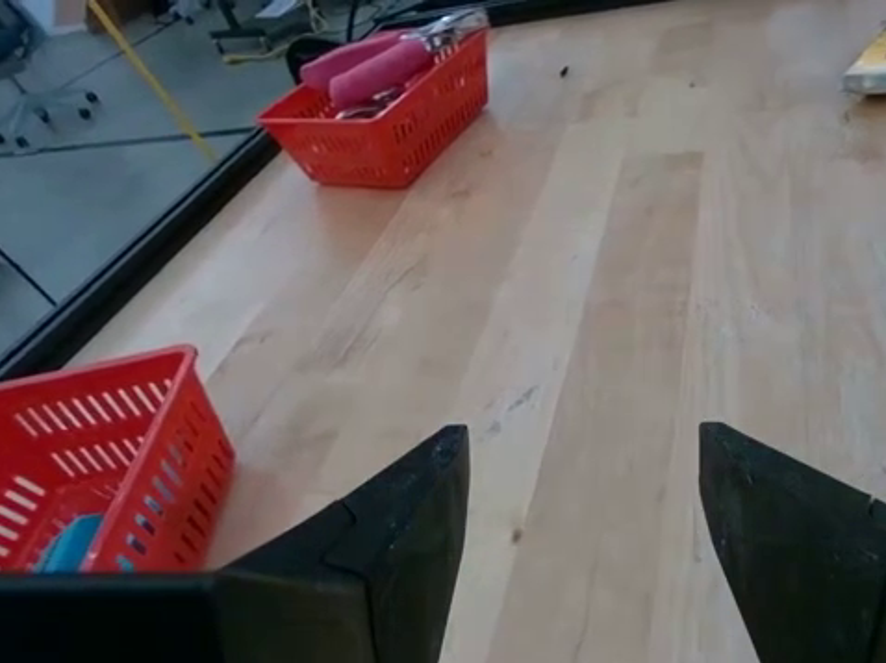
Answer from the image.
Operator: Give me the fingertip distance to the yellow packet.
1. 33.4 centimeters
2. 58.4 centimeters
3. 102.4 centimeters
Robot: 1
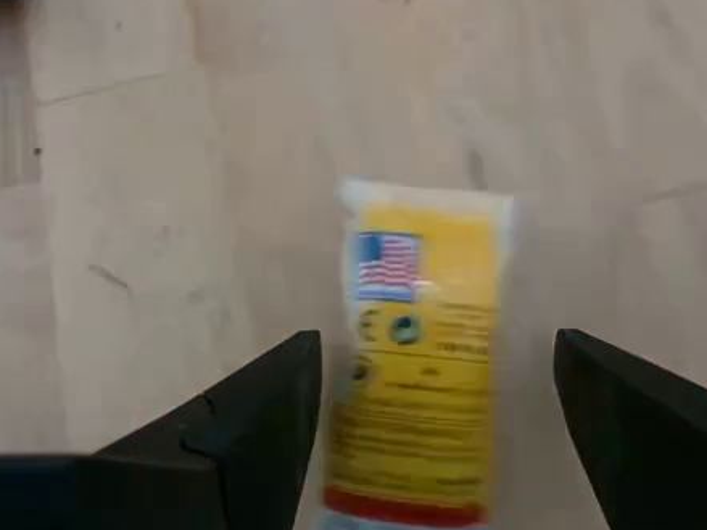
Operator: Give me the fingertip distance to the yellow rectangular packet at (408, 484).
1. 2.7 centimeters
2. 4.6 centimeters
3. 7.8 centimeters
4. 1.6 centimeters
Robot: 1
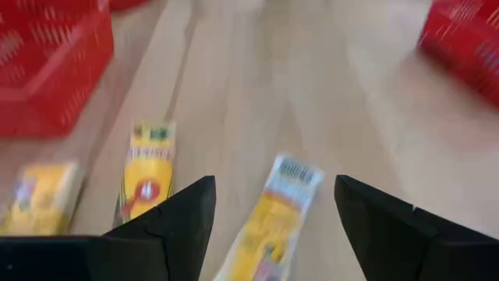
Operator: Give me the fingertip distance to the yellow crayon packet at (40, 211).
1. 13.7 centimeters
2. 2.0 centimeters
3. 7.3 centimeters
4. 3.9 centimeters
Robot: 1
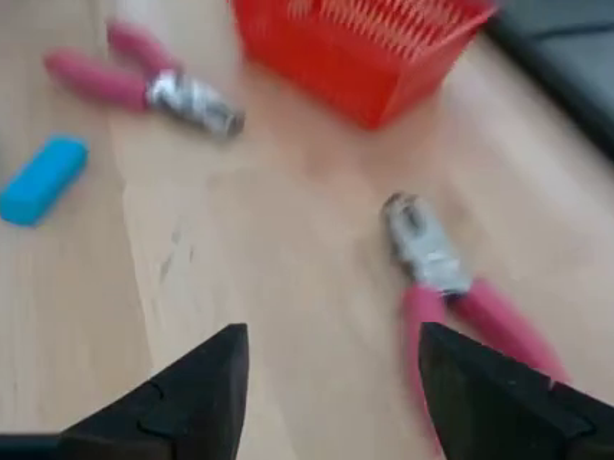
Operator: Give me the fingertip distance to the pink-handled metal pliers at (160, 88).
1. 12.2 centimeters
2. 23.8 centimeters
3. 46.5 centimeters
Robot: 2
